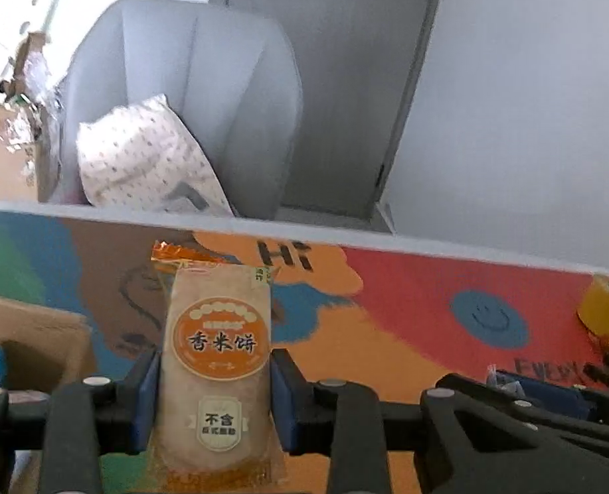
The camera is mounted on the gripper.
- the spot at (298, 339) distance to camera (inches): 15.2
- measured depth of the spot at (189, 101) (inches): 38.2
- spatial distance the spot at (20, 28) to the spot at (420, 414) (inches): 73.9
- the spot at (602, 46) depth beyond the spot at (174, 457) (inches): 33.1
